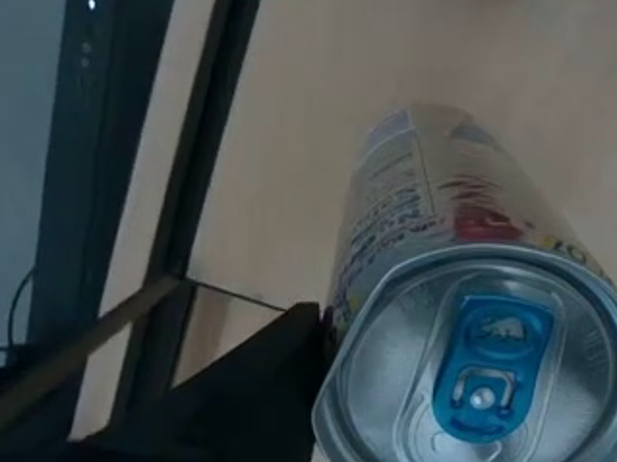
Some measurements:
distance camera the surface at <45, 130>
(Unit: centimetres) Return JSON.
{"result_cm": 121.7}

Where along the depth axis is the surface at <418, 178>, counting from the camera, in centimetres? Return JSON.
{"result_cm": 12.3}

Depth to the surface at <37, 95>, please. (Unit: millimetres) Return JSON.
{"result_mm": 1205}

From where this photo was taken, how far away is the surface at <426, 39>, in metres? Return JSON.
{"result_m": 0.221}

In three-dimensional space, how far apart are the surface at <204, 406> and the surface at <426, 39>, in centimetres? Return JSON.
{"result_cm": 18.3}

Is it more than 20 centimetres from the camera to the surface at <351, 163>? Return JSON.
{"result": true}

